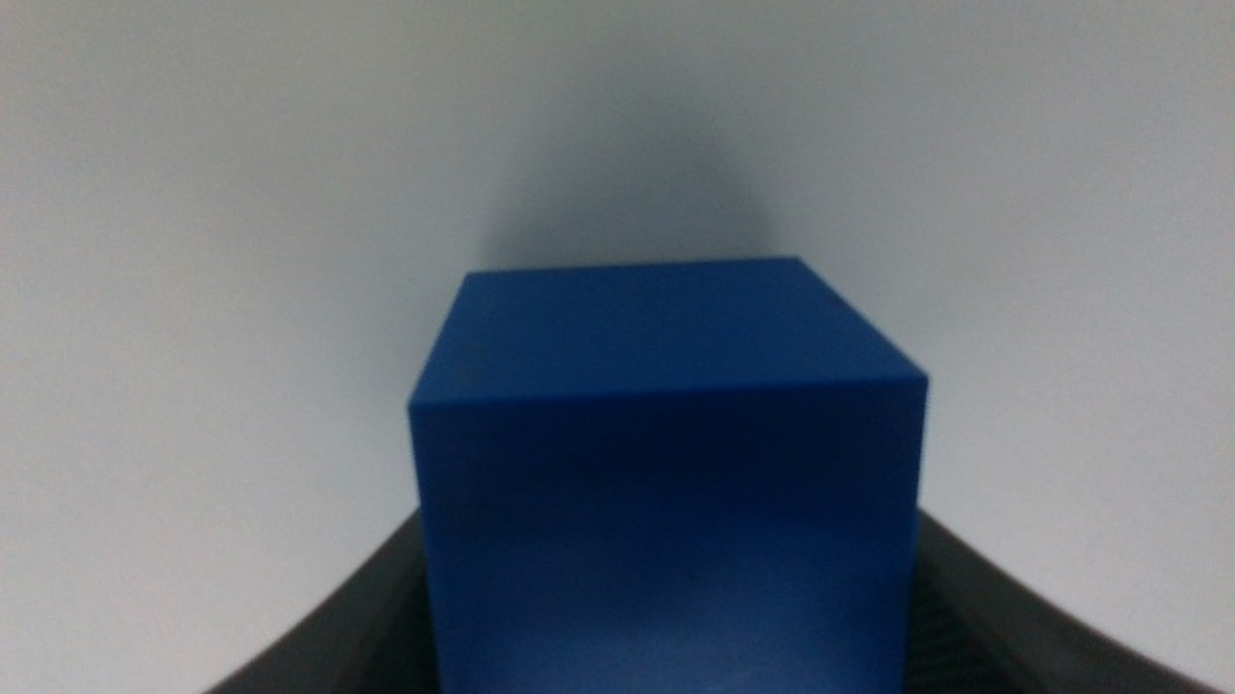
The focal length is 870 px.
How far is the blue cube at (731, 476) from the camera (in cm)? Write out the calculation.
True span ≈ 5.5 cm
Opposite edges: (417, 476), (917, 476)
Apparent span = 917 − 417 = 500 px
Distance from the camera = focal length × true span ÷ apparent span = 870 × 5.5 ÷ 500 = 9.6 cm
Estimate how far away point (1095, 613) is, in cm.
20.6
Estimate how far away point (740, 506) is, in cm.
9.9
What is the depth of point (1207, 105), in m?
0.160
